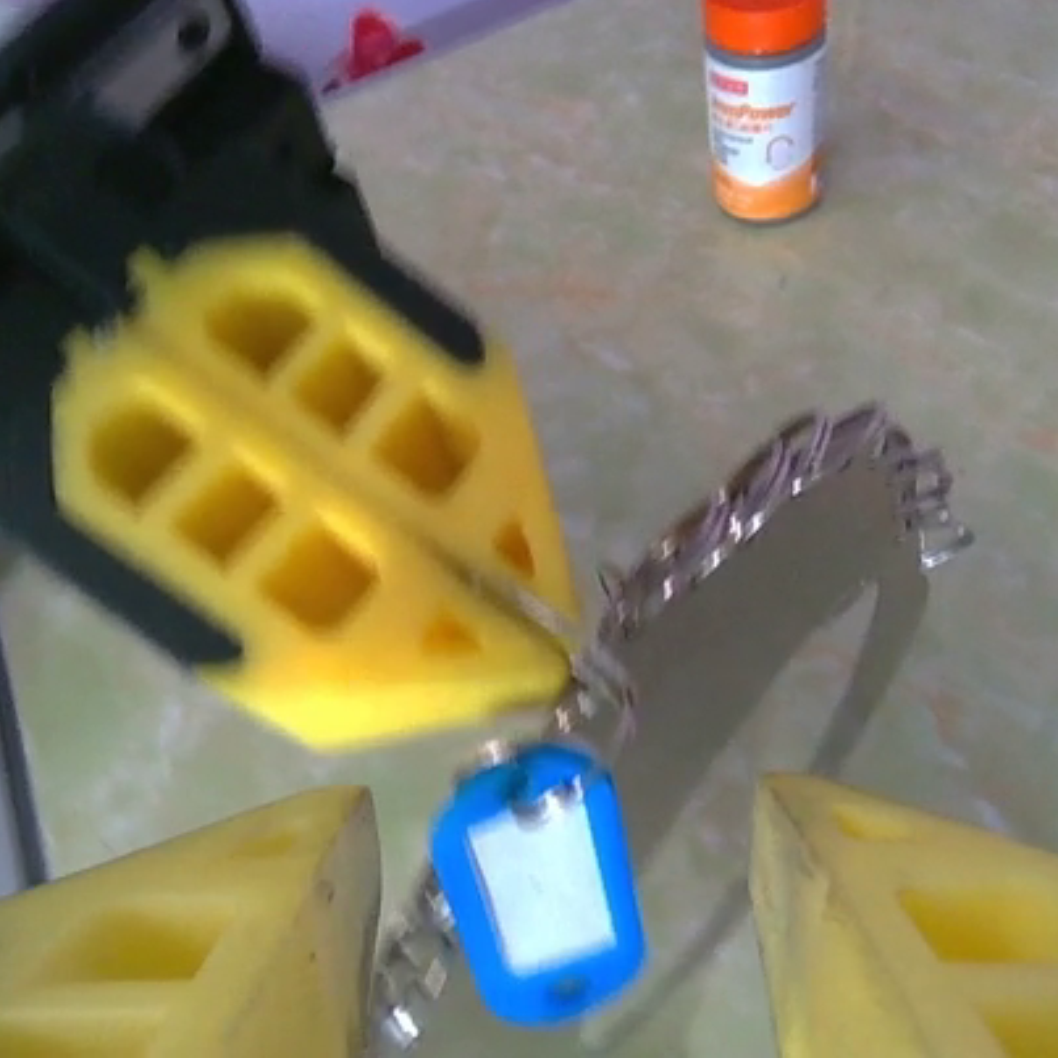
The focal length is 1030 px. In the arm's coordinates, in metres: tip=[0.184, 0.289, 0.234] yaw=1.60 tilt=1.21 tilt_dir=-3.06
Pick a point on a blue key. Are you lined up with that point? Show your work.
Blue key: at (539, 896)
Spot straight below the gripper: (615, 965)
Error right in the image ≈ -0.008 m
Error up in the image ≈ 0.005 m
Image right, in the arm's axes = (cos(yaw), sin(yaw)) = (cos(1.60), sin(1.60)) = (-0.029, 1.000)
Image up, in the arm's axes = (-sin(yaw), cos(yaw)) = (-1.000, -0.029)
Move = error right × image right + error up × image up = -0.008 × (-0.029, 1.000) + 0.005 × (-1.000, -0.029) = (-0.005, -0.008) m
New position = tip + move = (0.184, 0.289) + (-0.005, -0.008) = (0.179, 0.281) m
Distance to move = √((-0.005)² + (-0.008)²) = 0.009 m
Lined up (within 0.02 m)? 0.009 < 0.02, so yes
